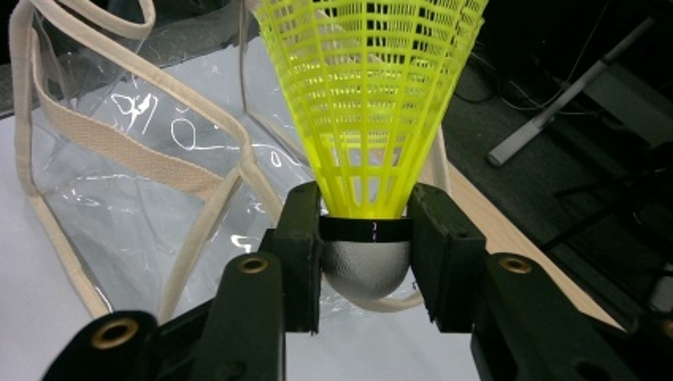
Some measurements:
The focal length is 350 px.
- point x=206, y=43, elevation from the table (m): 0.000
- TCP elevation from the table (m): 0.233
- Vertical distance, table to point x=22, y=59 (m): 0.140
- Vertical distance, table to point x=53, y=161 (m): 0.018
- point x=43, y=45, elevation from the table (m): 0.157
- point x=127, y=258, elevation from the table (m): 0.000
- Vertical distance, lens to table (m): 0.330
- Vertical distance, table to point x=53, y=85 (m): 0.143
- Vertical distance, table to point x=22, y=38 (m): 0.152
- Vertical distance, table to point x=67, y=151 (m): 0.019
